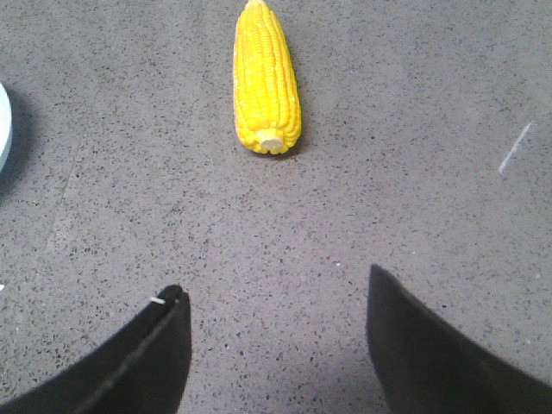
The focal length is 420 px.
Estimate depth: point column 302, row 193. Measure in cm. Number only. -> 32.1
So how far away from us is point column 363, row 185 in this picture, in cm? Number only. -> 32.6
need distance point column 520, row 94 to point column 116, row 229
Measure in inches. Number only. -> 14.2
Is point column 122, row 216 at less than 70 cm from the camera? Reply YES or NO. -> YES
